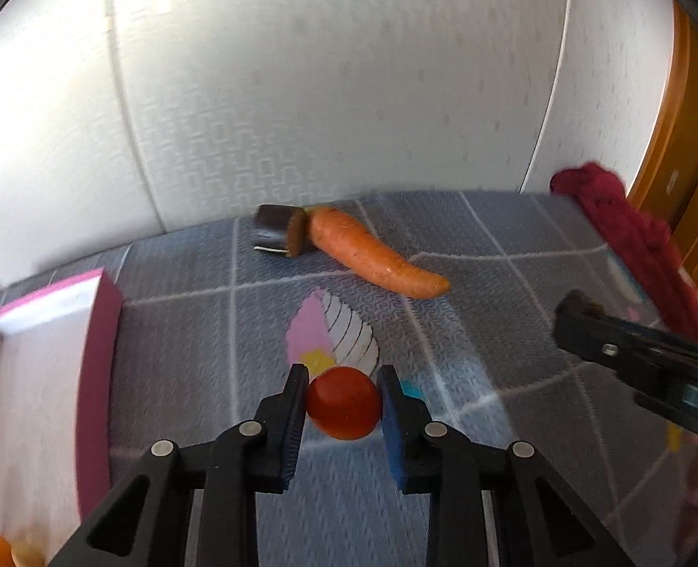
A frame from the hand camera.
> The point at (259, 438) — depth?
2.8 in
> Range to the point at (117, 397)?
4.7 in
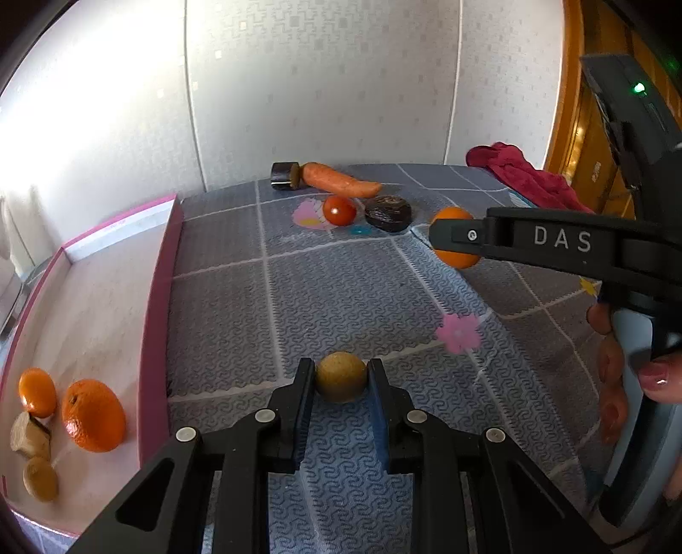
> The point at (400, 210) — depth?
8.4 in
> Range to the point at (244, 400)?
4.6 in
